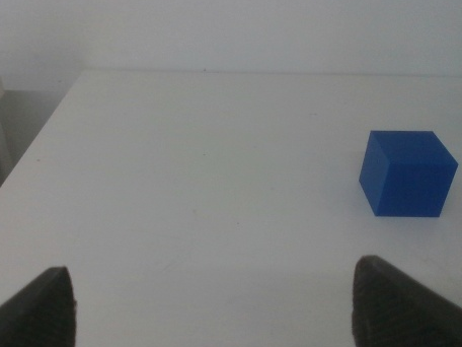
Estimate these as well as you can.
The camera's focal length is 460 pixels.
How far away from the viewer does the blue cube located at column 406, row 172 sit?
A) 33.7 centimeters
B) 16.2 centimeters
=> A) 33.7 centimeters
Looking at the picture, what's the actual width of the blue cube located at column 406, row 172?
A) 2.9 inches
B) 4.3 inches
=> A) 2.9 inches
